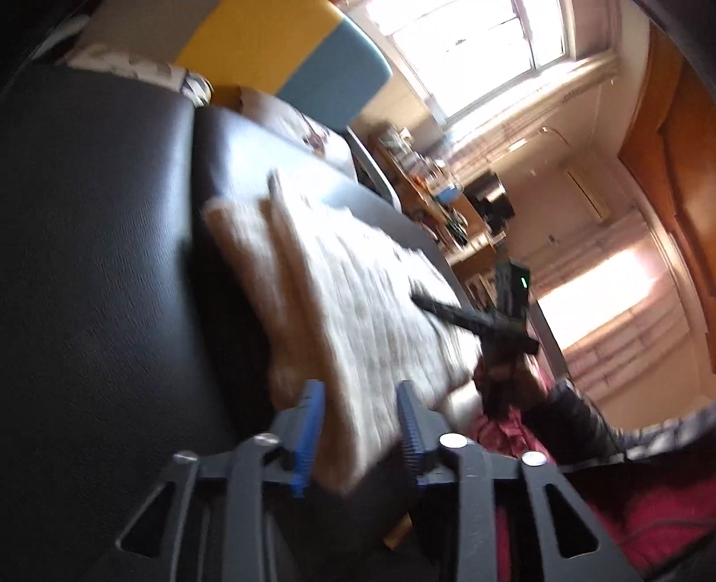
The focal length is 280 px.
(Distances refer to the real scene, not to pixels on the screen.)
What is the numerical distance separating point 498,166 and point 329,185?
2.366 metres

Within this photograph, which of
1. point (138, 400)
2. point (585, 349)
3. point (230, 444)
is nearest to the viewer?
point (138, 400)

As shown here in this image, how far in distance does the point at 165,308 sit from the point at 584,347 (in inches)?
138.98

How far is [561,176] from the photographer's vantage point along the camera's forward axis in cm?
227.0

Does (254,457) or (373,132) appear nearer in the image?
(254,457)

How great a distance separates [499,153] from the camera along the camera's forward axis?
1.606 m

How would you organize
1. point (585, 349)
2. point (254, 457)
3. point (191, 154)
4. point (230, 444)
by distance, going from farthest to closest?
point (585, 349) > point (191, 154) > point (230, 444) > point (254, 457)

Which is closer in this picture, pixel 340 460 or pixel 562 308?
pixel 340 460

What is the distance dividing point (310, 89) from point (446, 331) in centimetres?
95.6

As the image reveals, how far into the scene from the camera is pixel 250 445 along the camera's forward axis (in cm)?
7.4

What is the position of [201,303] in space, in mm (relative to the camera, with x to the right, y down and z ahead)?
(-108, -6, 169)

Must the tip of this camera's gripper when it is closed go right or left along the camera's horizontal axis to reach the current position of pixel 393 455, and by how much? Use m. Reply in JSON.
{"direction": "right", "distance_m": 0.035}

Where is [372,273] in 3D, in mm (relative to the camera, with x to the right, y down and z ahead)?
(14, -34, 238)

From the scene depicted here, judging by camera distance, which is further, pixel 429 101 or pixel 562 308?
pixel 562 308

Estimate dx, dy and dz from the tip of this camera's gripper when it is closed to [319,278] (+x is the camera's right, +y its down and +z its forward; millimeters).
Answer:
(-23, -56, 38)

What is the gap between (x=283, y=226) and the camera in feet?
0.580

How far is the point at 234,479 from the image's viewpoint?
59 millimetres

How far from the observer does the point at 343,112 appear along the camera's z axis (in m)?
0.896

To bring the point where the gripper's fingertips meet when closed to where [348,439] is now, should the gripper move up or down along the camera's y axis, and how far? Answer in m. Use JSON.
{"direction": "down", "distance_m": 0.032}

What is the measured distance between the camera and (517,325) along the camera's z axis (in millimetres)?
295

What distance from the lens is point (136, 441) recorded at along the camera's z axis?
96 millimetres

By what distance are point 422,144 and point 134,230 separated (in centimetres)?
191.6

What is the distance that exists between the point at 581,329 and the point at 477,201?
74.11 inches

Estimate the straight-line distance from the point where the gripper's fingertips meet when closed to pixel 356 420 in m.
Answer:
0.024

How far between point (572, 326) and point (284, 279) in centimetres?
337.5

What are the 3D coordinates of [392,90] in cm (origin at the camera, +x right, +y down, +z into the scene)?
(18.9, -120.1, 112.2)

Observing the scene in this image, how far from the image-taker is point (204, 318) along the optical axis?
16.6 centimetres
